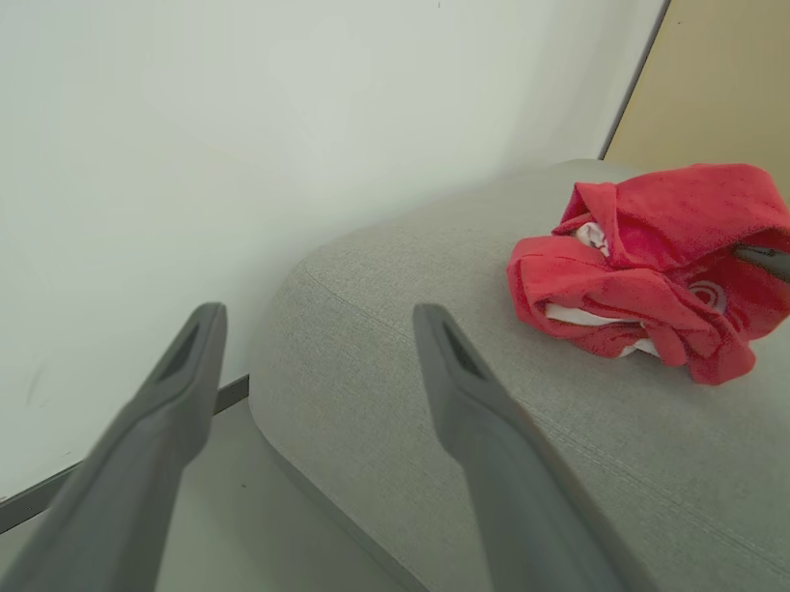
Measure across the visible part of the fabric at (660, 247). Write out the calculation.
Physical span ≈ 13.7 cm
Endpoints: (633, 348), (681, 169)
Apparent span = sqrt((681 - 633)^2 + (348 - 169)^2) = 185 px
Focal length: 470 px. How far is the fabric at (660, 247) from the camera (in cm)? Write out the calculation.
Distance from the camera = focal length * physical span / apparent span = 470 * 13.7 / 185 = 34.8 cm
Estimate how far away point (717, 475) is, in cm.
29.9
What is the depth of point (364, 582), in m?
0.516
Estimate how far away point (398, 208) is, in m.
0.818
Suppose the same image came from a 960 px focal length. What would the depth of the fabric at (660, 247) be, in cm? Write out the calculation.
Distance from the camera = focal length * physical span / apparent span = 960 * 13.7 / 185 = 71.1 cm
